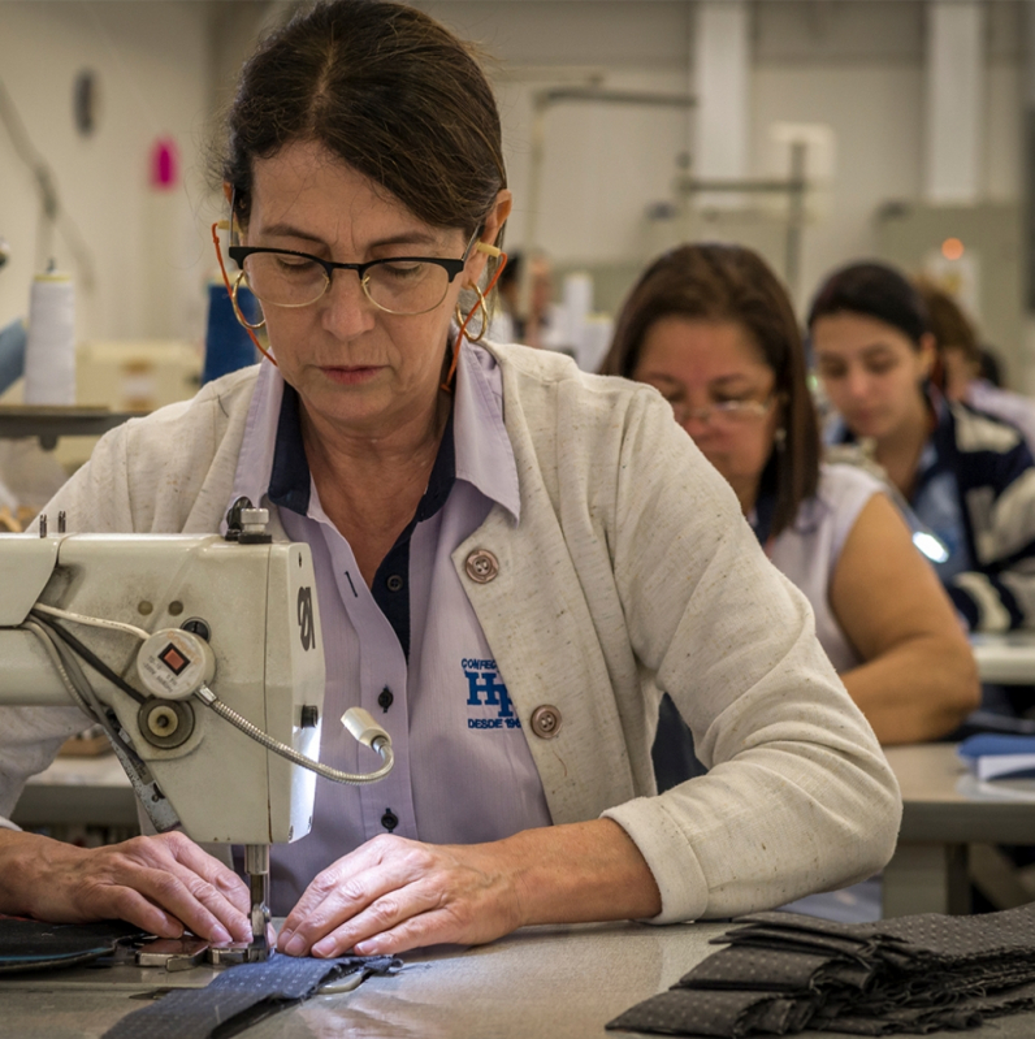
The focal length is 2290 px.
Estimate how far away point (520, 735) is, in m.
1.522
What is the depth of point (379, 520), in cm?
156.9
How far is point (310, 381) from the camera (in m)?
1.469
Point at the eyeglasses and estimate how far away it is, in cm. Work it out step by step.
Pixel: (372, 278)
Edges: (242, 273), (450, 281)
Size in the image = √((450 − 242)² + (281 − 273)²) = 208 px
Actual size ≈ 13.1 cm
Distance from the camera = focal length × actual size ÷ size in the image = 2290 × 13.1 ÷ 208 = 144.2 cm
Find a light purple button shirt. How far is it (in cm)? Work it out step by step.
Pixel: (438, 675)
Edges: (419, 839), (462, 347)
Size in the image = √((462 − 419)² + (839 − 347)²) = 494 px
Actual size ≈ 32.7 cm
Distance from the camera = focal length × actual size ÷ size in the image = 2290 × 32.7 ÷ 494 = 151.6 cm
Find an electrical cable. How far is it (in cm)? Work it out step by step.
Pixel: (203, 695)
Edges: (24, 624), (382, 778)
Size in the image = √((382 − 24)² + (778 − 624)²) = 390 px
Actual size ≈ 22.2 cm
Distance from the camera = focal length × actual size ÷ size in the image = 2290 × 22.2 ÷ 390 = 130.4 cm
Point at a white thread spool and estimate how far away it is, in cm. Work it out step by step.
Pixel: (51, 341)
Edges: (48, 403), (55, 271)
Size in the image = √((55 − 48)² + (403 − 271)²) = 132 px
Actual size ≈ 11.5 cm
Distance from the camera = focal length × actual size ÷ size in the image = 2290 × 11.5 ÷ 132 = 199.5 cm
